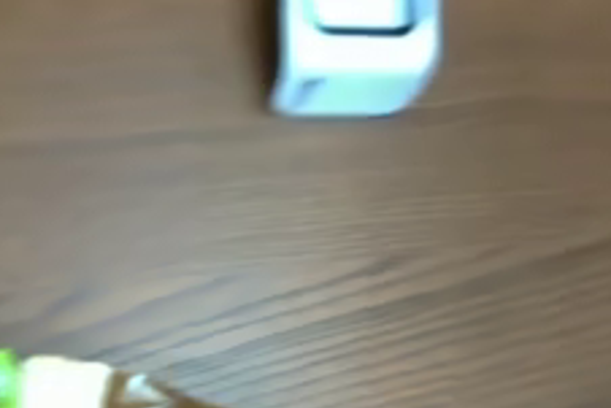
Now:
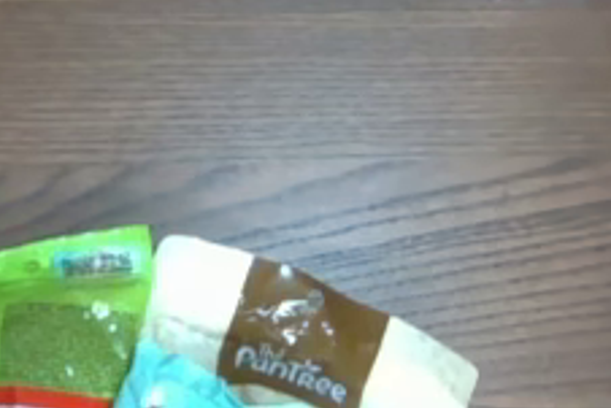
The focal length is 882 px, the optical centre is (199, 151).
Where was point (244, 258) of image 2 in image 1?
[102, 371]
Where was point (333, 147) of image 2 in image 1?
[177, 266]
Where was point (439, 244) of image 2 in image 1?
[278, 345]
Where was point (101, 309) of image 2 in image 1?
out of view
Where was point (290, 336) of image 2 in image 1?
out of view
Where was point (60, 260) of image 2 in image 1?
out of view
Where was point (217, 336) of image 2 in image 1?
out of view
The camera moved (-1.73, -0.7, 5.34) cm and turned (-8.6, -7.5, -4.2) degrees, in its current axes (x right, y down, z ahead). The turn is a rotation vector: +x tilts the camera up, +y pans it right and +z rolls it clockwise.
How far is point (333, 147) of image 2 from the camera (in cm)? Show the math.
Same point in image 1: (177, 266)
Lens distortion: small
Corrected for the turn = (177, 266) rotated by (8.6, 7.5, 4.2) degrees = (289, 135)
Disparity in x = 289 - 333 = -44 px
Pixels from centre = 289 - 199 = 90 px
Depth = (focal length · move right - pixels from centre · move ahead) / disparity = (882 · (-1.73) - 90 · 5.34) / (-44) = (-1525.86 - 480.6) / (-44) = -2006.46 / (-44) = 45.6 cm
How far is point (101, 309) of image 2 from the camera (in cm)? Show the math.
Same point in image 1: out of view, so can't triangulate
Depth ≈ 39.8 cm
